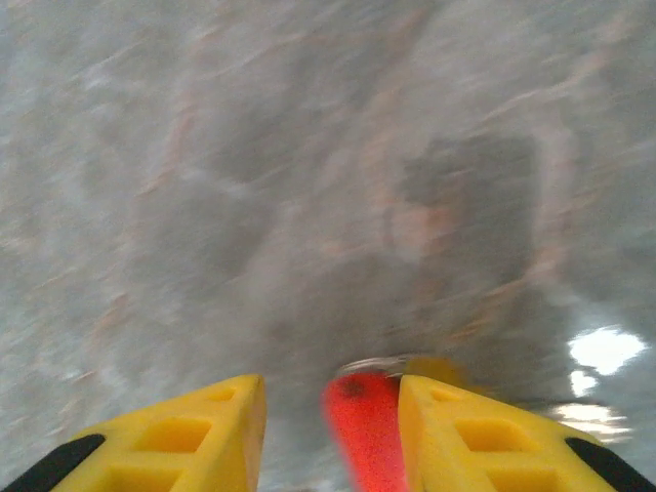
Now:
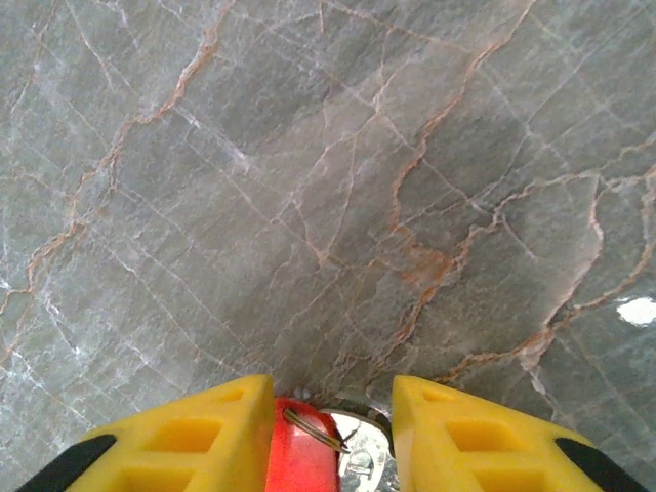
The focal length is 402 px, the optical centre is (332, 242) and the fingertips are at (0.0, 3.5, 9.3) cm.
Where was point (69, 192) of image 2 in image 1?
[103, 272]
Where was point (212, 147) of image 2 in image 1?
[210, 189]
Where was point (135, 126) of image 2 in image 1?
[145, 195]
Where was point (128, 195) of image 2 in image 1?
[150, 258]
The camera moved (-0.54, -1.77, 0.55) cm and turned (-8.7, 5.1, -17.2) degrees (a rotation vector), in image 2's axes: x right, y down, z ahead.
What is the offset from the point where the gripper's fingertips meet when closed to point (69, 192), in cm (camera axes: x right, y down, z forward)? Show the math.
Match in image 1: (103, 272)
Lens distortion: small
Without the rotation = (103, 272) rotated by (8.7, -5.1, 17.2) degrees = (61, 132)
Parallax in y = 132 − 192 = -60 px
Pixels from centre = 132 − 242 = -110 px
Depth = (focal length × move down − pixels from centre × move ahead) / parallax = (402 × (-1.77) − (-110) × 0.55) / (-60) = (-711.54 − (-60.5)) / (-60) = -651.04 / (-60) = 10.9 cm
Right of the camera = (x − centre x) × depth / focal length = (69 − 332) × 10.9 / 402 = -7.1 cm
Down from the camera = (y − centre y) × depth / focal length = (192 − 242) × 10.9 / 402 = -1.4 cm
Offset = (right, down, depth) − fingertips = (-7.1, -1.4, 10.9) − (0.0, 3.5, 9.3) = (-7.1, -4.9, 1.6) cm
Between the fingers? no
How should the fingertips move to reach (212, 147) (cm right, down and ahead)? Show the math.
Match in image 1: (210, 189)
Lens distortion: small
Without the rotation = (210, 189) rotated by (8.7, -5.1, 17.2) degrees = (197, 81)
Parallax in y = 81 − 147 = -66 px
Pixels from centre = 81 − 242 = -161 px
Depth = (focal length × move down − pixels from centre × move ahead) / parallax = (402 × (-1.77) − (-161) × 0.55) / (-66) = (-711.54 − (-88.55)) / (-66) = -622.99 / (-66) = 9.4 cm
Right of the camera = (x − centre x) × depth / focal length = (212 − 332) × 9.4 / 402 = -2.8 cm
Down from the camera = (y − centre y) × depth / focal length = (147 − 242) × 9.4 / 402 = -2.2 cm
Offset = (right, down, depth) − fingertips = (-2.8, -2.2, 9.4) − (0.0, 3.5, 9.3) = (-2.8, -5.7, 0.1) cm
Between the fingers? no
